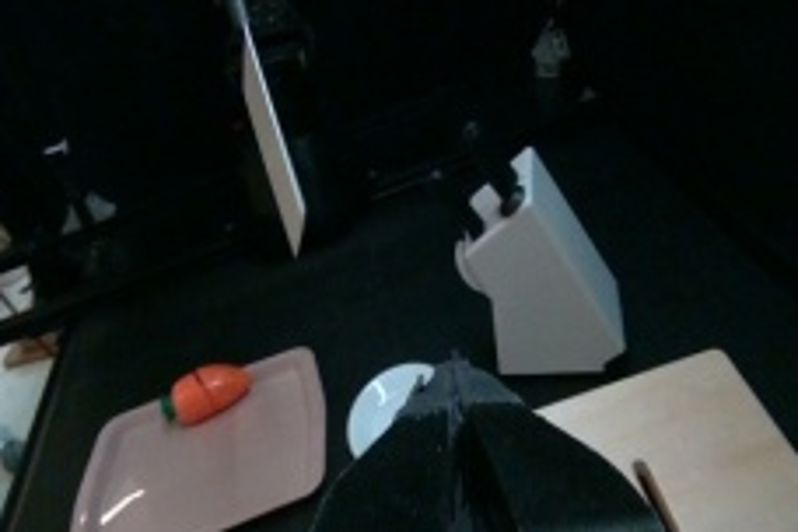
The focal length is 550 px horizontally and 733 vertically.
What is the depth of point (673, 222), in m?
0.609
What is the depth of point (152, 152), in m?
0.983
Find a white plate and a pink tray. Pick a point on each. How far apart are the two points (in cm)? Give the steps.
White plate: at (376, 407), depth ≈ 49.6 cm
Pink tray: at (152, 488), depth ≈ 49.9 cm
Offset across the image ≈ 21.3 cm
Depth offset = 49.9 - 49.6 = 0.3 cm
Total distance = √(offset across the image² + depth offset²) = √(21.3² + 0.3²) = 21.3 cm
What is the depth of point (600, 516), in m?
0.079
